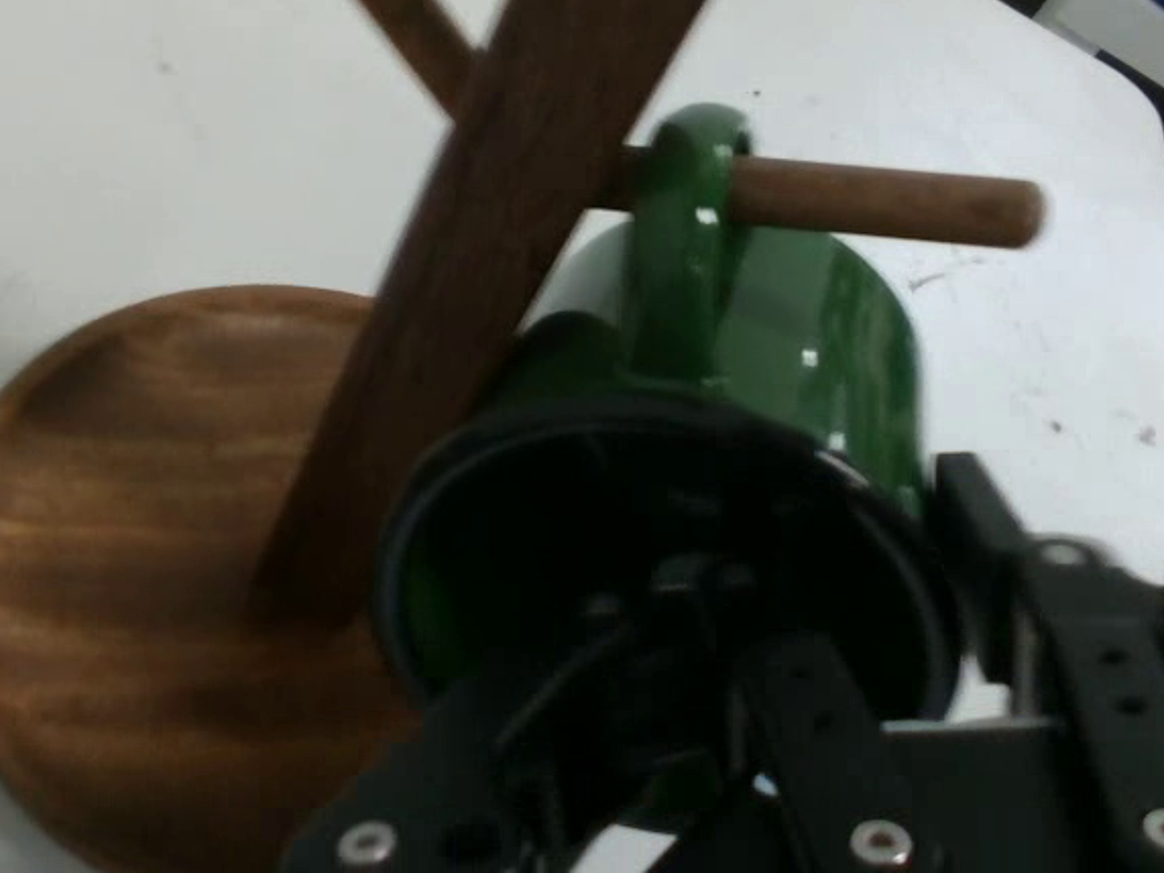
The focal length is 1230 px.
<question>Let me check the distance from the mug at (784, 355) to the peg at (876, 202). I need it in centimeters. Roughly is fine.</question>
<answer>approx. 3 cm</answer>
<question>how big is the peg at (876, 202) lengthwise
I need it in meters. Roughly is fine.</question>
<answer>approx. 0.04 m</answer>
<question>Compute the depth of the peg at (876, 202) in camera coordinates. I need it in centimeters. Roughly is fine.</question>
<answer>approx. 17 cm</answer>
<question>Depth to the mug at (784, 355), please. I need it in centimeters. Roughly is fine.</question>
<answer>approx. 18 cm</answer>
